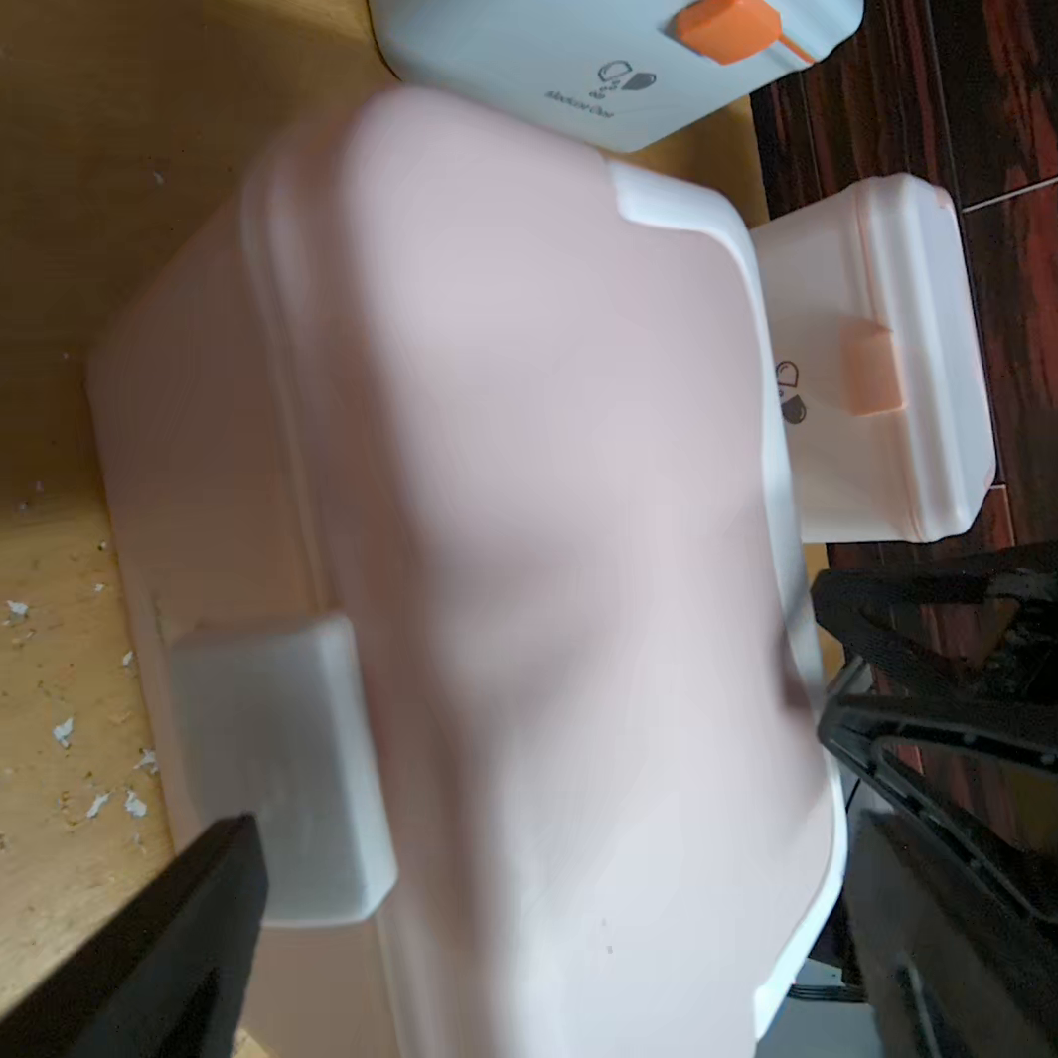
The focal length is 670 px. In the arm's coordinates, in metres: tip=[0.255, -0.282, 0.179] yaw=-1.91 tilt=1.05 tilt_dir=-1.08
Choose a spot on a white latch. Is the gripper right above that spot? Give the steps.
White latch: pixel (277, 768)
Where the gripper would land: (443, 824)
Offset right in the image ≈ -0.016 m
Offset up in the image ≈ 0.007 m
Image right, in the arm's axes = (cos(yaw), sin(yaw)) = (cos(-1.91), sin(-1.91)) = (-0.333, -0.943)
Image up, in the arm's axes = (-sin(yaw), cos(yaw)) = (0.943, -0.333)
Move = offset right * image right + offset up * image up = -0.016 * (-0.333, -0.943) + 0.007 * (0.943, -0.333) = (0.012, 0.013) m
New position = tip + move = (0.255, -0.282) + (0.012, 0.013) = (0.267, -0.269) m
Distance to move = sqrt(0.012^2 + 0.013^2) = 0.018 m
Lined up (within 0.02 m)? 0.018 < 0.02, so yes
